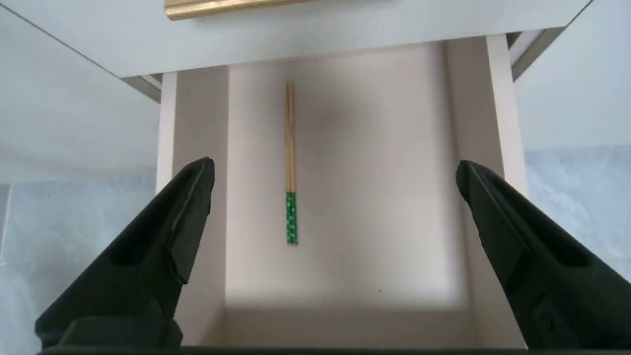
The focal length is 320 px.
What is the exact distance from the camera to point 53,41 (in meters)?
0.26

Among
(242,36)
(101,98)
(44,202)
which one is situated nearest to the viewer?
(242,36)

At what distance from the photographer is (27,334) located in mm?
902

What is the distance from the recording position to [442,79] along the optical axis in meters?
0.44

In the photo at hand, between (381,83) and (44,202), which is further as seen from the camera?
(44,202)

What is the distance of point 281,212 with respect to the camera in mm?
449

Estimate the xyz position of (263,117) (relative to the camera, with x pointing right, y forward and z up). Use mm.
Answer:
(-73, 470, 86)

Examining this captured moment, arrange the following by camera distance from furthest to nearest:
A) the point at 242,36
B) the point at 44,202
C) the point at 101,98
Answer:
1. the point at 44,202
2. the point at 101,98
3. the point at 242,36

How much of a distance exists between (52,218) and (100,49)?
0.94 m

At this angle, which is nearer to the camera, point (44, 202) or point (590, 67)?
point (590, 67)

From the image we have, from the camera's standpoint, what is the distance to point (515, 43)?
310 millimetres

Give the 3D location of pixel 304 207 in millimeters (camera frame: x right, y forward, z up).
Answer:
(-13, 445, -42)

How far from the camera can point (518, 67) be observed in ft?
1.16

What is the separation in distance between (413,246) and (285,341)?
20.7 centimetres

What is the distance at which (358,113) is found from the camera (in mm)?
451

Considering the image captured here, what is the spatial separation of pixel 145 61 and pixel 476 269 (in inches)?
16.55

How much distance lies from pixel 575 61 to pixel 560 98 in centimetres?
11.4

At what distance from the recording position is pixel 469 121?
0.37 meters

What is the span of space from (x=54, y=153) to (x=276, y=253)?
0.44 m

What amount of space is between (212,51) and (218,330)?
1.105 feet

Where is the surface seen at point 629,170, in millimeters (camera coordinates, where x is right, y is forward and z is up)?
(694, 705, 16)

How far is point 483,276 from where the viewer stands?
0.36m

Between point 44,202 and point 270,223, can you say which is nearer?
point 270,223
